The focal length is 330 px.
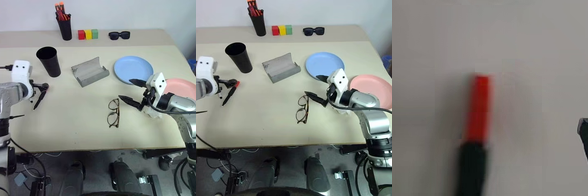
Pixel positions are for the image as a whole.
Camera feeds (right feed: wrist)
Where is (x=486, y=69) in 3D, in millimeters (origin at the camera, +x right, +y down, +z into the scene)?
(-2, -15, 174)

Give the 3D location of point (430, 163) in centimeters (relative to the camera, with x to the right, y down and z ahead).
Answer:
(-2.8, 3.0, 15.2)

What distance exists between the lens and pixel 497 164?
15.5 cm

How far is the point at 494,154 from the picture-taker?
157mm

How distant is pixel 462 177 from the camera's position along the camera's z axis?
14.8 centimetres

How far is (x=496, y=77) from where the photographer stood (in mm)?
173

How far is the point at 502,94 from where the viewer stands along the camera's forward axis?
0.17 m

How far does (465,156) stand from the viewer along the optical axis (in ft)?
0.50

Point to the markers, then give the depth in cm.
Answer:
(470, 149), 15.3 cm

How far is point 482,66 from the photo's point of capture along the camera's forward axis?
174 mm

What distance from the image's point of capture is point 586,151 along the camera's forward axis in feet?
0.34
